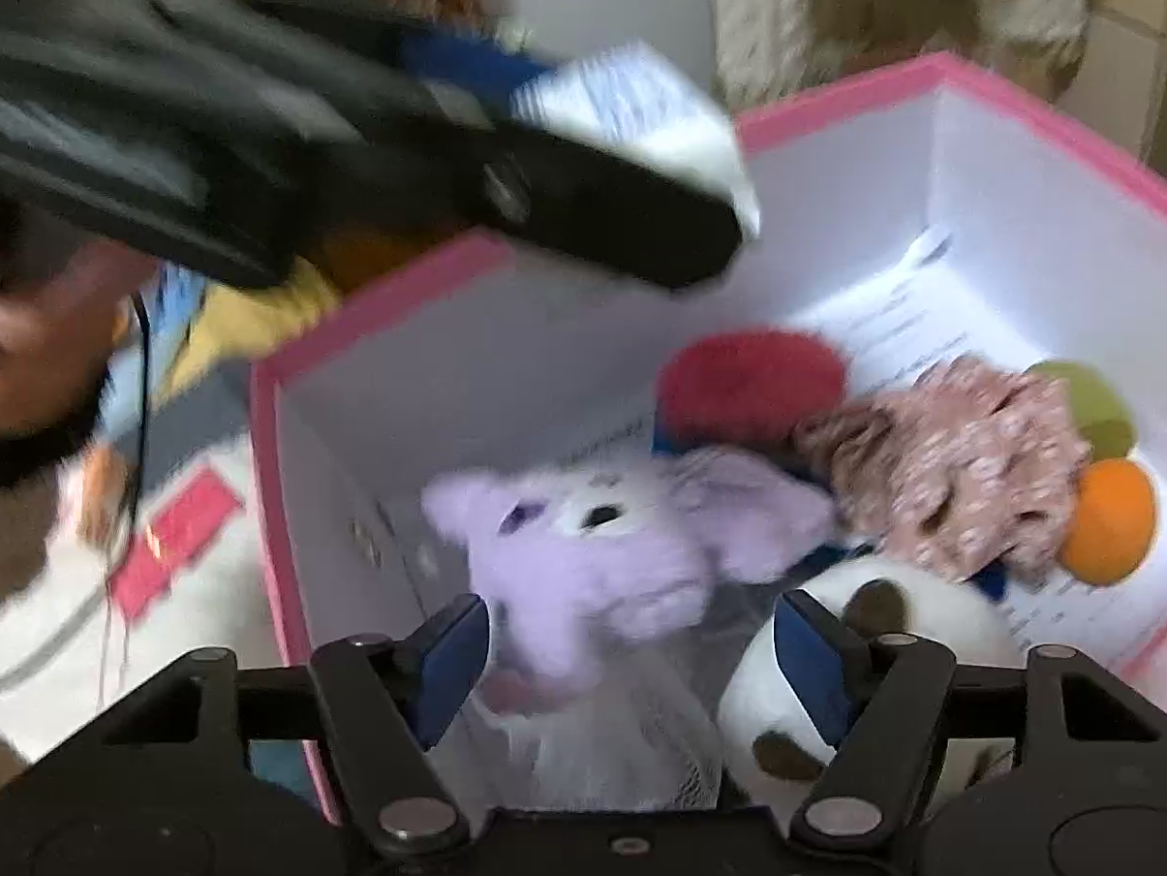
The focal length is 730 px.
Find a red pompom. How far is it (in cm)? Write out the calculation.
Location: (752, 386)
Opposite edges: (658, 379), (847, 396)
Apparent size = √((847 − 658)² + (396 − 379)²) = 190 px
Physical size ≈ 6.5 cm
Distance = focal length × physical size / apparent size = 730 × 6.5 / 190 = 25.0 cm
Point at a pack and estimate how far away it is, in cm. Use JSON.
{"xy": [640, 114], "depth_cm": 12.8}
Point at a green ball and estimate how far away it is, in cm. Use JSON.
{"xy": [1090, 405], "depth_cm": 22.0}
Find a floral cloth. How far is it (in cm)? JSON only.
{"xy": [950, 473], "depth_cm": 17.7}
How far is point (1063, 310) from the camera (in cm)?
24.7
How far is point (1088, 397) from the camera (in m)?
0.221
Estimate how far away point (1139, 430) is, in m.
0.230
